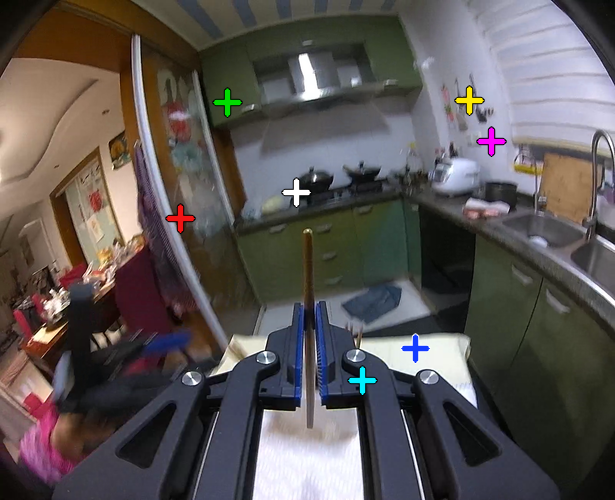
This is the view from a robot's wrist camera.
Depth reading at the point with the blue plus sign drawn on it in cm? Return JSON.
{"answer_cm": 47.3}
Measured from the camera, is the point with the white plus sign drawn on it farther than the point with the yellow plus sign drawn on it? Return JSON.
{"answer": true}
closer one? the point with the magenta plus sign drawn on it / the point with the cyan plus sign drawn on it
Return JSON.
{"answer": "point with the cyan plus sign drawn on it"}
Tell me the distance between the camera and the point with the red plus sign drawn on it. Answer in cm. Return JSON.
{"answer_cm": 110.3}
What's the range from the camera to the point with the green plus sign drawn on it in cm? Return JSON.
{"answer_cm": 151.9}
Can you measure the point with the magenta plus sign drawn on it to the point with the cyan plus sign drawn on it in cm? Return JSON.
{"answer_cm": 170.2}
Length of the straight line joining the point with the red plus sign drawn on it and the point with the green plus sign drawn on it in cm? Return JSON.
{"answer_cm": 109.7}
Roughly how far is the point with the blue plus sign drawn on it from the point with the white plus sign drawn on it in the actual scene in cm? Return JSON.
{"answer_cm": 182.1}
